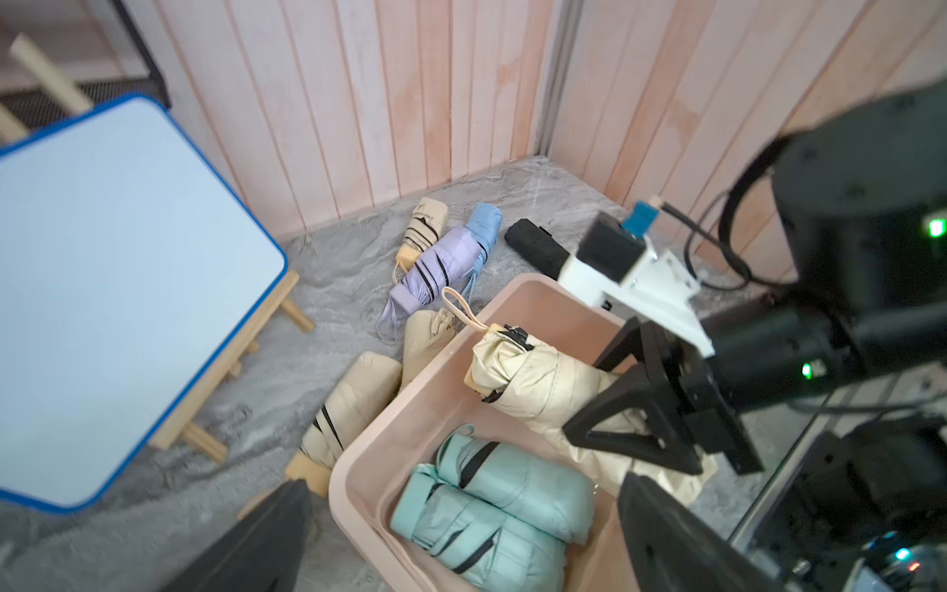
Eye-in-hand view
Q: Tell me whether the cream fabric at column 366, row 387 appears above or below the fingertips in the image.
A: above
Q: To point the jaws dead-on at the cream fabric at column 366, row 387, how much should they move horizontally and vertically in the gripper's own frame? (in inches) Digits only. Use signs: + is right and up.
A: (-4.5, -6.8)
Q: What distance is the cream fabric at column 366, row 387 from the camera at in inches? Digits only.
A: 15.4
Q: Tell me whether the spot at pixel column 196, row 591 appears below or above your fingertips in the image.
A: below
